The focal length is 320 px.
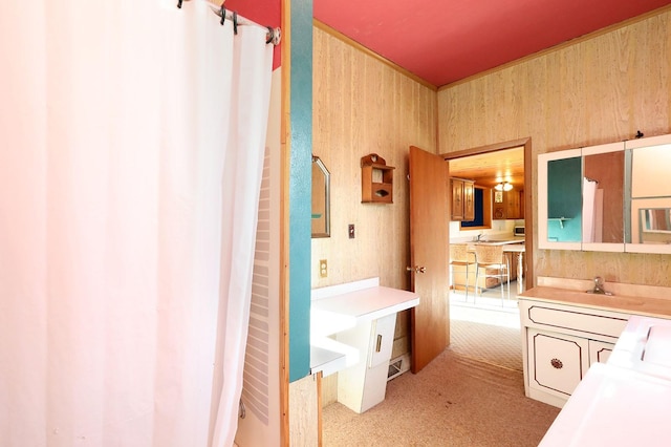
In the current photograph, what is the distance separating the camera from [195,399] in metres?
1.04

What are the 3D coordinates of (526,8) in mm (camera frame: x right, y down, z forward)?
(1185, -1328, 1975)

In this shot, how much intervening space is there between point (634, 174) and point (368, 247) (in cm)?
182

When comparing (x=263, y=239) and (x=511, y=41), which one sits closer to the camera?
(x=263, y=239)

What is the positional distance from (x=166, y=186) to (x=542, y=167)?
8.50 ft

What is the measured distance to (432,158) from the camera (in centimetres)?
289

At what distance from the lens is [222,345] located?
3.75 feet

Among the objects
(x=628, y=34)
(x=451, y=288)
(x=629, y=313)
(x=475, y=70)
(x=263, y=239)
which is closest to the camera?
(x=263, y=239)

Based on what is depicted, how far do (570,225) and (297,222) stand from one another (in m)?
2.20

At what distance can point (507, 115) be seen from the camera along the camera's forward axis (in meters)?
2.69

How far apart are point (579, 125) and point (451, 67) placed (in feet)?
3.54

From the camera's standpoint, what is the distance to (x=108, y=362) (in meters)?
0.90

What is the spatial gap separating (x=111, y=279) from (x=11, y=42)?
0.62 m

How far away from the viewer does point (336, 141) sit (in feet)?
7.34

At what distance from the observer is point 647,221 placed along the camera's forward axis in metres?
2.05

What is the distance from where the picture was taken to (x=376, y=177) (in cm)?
254

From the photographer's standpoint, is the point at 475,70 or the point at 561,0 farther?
the point at 475,70

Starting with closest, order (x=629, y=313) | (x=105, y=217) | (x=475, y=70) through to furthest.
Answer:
(x=105, y=217)
(x=629, y=313)
(x=475, y=70)

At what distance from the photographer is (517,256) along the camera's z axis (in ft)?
19.9

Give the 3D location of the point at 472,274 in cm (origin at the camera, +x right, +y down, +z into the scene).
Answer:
(237, 88, 553)

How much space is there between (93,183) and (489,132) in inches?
113

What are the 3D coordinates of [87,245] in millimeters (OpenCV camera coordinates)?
(-667, 58, 857)

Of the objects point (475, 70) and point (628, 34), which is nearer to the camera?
point (628, 34)
